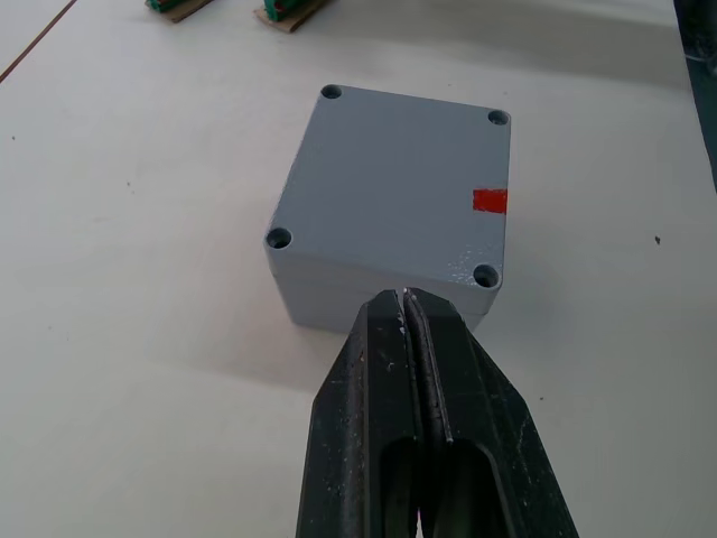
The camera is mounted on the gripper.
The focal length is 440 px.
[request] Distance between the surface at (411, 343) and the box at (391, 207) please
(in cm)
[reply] 6.8 centimeters
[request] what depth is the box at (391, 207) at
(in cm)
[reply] 13.5 centimeters
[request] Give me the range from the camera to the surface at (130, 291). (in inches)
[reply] 7.4 inches
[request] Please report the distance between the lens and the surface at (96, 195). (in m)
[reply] 0.213 meters
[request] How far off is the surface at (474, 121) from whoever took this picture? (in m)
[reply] 0.153 meters
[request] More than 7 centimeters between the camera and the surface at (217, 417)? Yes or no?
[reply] yes
